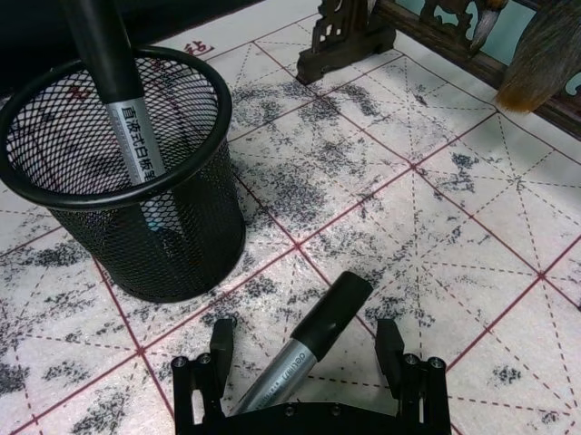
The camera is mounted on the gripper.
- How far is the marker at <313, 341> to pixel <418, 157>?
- about 153 mm
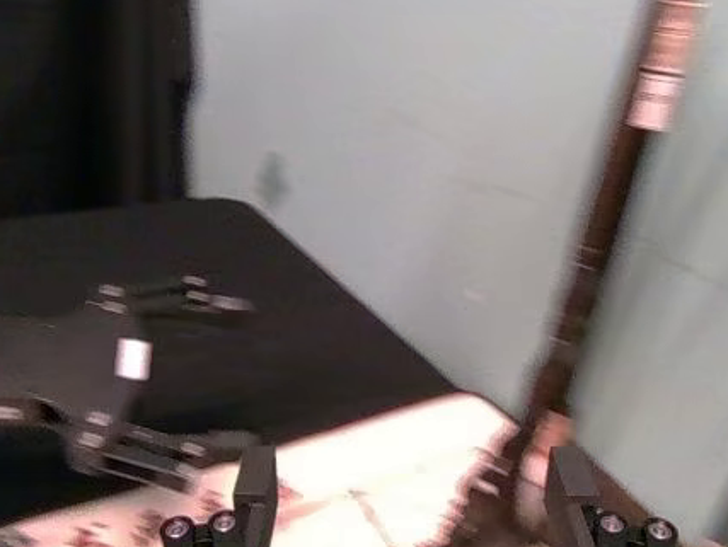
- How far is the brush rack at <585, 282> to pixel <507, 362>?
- about 205 mm
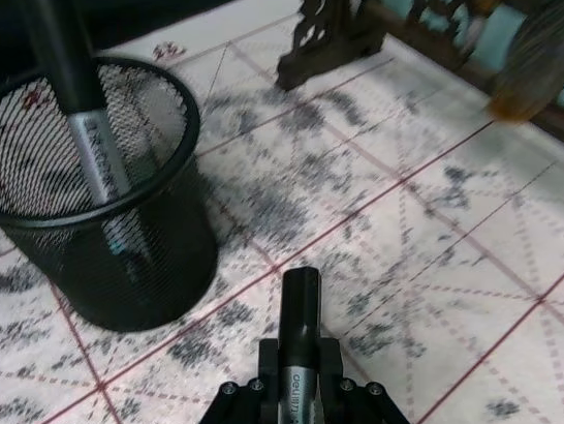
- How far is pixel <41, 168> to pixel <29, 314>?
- about 74 mm
